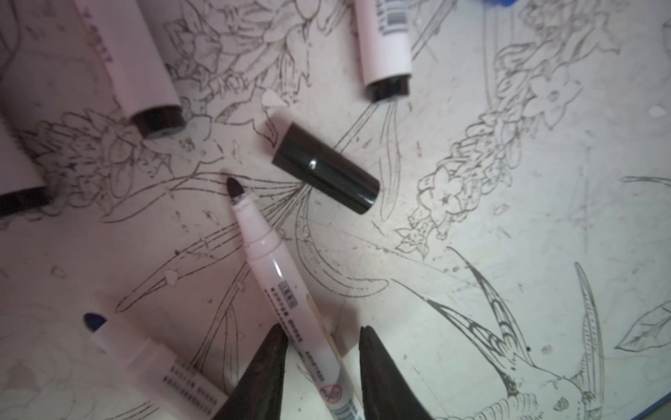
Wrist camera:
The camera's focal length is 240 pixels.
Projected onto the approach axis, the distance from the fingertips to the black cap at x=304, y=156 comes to 0.7 centimetres.
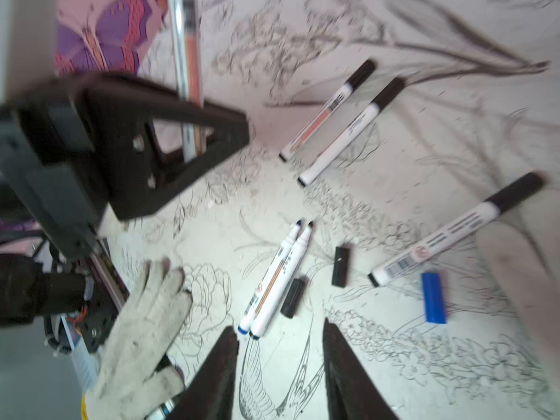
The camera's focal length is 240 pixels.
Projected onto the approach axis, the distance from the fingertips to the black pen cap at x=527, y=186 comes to 9.7 centimetres.
